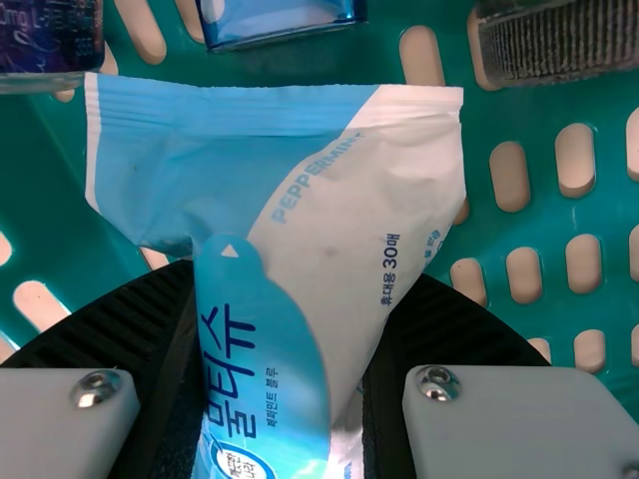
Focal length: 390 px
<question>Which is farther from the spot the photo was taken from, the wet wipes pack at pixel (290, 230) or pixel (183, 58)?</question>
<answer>pixel (183, 58)</answer>
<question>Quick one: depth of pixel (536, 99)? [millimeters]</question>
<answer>106 mm</answer>
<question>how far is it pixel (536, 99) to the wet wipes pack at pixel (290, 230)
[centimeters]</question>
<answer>7.8 cm</answer>
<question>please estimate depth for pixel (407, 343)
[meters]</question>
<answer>0.084 m</answer>
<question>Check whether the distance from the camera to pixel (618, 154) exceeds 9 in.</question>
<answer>no</answer>
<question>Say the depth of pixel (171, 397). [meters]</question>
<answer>0.072 m</answer>
